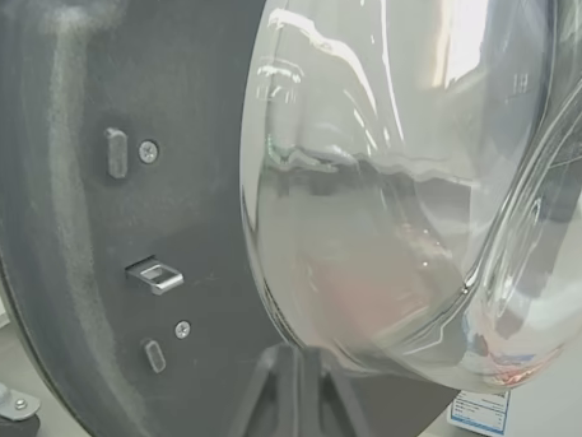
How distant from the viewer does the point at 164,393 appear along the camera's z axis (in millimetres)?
235

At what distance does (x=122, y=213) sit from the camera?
20.6 cm

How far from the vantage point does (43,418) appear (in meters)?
0.777

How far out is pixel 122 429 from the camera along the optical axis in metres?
0.236
